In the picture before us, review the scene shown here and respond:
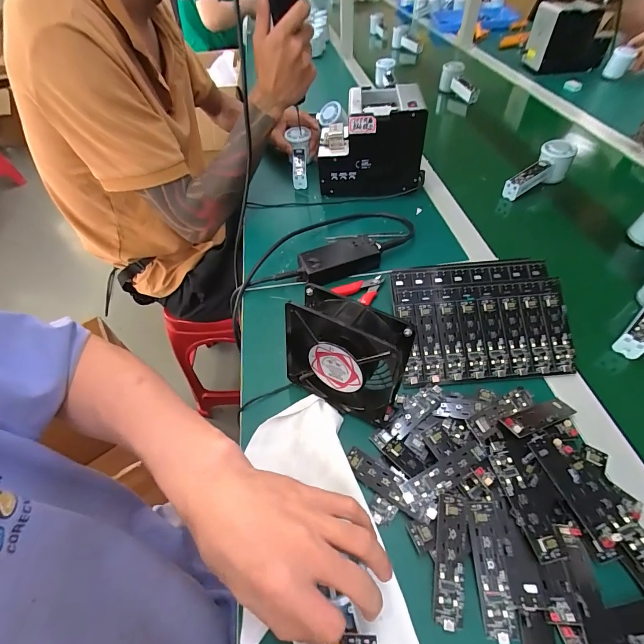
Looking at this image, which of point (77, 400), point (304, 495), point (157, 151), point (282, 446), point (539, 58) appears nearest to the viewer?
point (304, 495)

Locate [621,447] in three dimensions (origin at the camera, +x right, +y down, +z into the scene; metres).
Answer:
(0.298, 0.125, 0.344)

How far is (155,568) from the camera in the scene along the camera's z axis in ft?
1.100

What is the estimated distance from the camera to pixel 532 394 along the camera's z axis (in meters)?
0.370

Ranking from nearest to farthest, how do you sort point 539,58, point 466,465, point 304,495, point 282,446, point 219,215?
point 304,495
point 466,465
point 282,446
point 219,215
point 539,58

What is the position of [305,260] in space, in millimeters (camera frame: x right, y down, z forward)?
(-24, -90, 506)

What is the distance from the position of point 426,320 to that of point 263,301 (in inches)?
9.18

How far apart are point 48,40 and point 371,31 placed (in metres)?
1.578

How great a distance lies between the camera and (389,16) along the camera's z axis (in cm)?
209.8

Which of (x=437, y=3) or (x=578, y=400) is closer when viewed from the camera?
(x=578, y=400)

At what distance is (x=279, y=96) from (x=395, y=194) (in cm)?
25.8

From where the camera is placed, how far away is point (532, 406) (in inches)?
14.18

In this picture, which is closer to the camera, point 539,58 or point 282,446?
point 282,446

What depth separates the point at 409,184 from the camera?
25.12 inches

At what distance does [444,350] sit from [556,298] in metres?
0.150

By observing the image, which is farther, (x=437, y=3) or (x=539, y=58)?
(x=437, y=3)

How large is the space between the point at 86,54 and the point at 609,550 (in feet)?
2.483

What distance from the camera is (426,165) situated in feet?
2.108

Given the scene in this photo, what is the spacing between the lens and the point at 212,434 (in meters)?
0.267

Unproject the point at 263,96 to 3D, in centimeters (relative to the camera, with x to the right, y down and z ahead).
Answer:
(-9.3, -35.8, 54.9)

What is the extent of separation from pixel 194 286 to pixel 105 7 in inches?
17.45

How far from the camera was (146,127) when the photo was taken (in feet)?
1.671

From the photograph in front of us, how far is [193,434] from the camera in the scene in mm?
265
